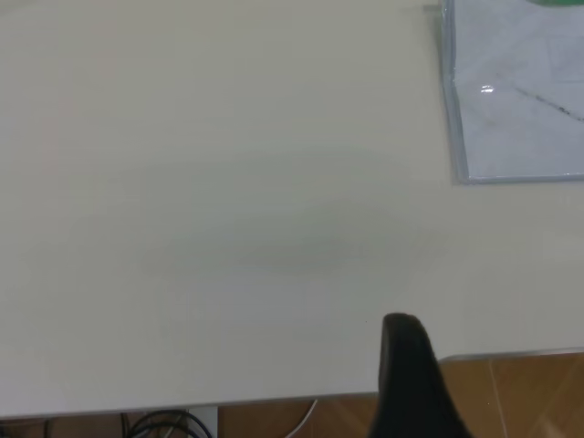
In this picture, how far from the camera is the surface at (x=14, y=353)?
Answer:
Maybe 18.4 in.
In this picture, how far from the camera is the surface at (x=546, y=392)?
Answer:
Maybe 48.7 in.
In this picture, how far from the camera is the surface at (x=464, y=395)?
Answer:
Maybe 48.5 in.
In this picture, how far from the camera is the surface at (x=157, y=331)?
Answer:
Maybe 18.7 in.
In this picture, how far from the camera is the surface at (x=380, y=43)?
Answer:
Maybe 23.9 in.
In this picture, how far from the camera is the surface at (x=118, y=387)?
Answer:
Maybe 17.9 in.
